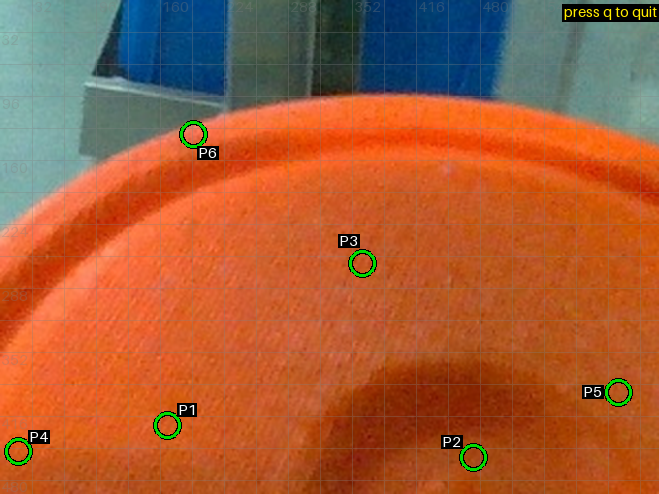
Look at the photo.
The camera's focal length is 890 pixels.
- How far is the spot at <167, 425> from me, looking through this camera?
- 73 mm
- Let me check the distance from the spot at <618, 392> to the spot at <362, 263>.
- 25 mm
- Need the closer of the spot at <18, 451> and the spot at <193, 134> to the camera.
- The spot at <18, 451>
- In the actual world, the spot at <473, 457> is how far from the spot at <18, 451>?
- 39 mm
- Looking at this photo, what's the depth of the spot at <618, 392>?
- 79 mm
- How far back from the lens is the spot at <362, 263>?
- 82 mm
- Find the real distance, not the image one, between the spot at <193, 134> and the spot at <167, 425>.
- 37 mm
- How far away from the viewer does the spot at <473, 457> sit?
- 78 mm
